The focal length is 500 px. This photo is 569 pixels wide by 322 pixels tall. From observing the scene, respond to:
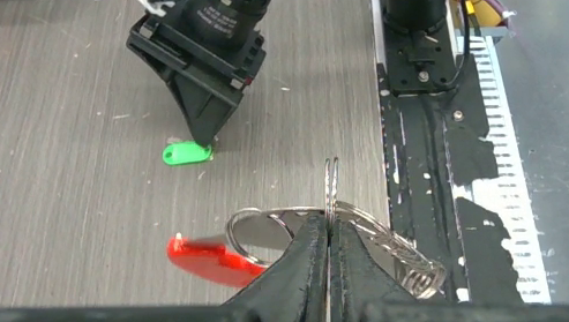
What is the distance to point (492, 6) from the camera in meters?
0.540

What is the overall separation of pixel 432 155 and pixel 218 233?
0.213 meters

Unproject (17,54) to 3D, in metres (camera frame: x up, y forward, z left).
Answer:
(0.118, 0.588, 0.295)

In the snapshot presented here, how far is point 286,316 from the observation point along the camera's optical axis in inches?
3.03

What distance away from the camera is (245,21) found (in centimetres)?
39.3

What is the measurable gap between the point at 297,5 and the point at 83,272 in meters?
0.359

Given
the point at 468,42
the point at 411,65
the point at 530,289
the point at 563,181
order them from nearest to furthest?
the point at 530,289 < the point at 563,181 < the point at 468,42 < the point at 411,65

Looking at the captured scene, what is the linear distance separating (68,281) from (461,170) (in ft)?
1.208

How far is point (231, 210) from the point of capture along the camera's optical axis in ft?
1.537

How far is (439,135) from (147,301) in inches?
12.12

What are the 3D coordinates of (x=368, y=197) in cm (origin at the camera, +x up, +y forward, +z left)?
(-3.4, 45.7, -7.9)

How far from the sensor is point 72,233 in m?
0.476

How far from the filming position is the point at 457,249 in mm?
424

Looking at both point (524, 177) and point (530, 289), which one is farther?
point (524, 177)

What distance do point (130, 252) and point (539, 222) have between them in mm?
367

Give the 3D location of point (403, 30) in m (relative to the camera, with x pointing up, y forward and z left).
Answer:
(0.138, 0.521, -0.127)

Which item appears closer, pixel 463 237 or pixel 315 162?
pixel 463 237

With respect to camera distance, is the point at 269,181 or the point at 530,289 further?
the point at 269,181

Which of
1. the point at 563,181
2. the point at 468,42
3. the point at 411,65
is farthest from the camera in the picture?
the point at 411,65

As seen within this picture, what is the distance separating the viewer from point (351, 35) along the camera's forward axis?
0.548 m

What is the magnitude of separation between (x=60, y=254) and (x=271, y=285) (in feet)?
1.412

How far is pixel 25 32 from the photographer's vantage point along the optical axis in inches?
23.70

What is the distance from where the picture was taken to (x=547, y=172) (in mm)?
444
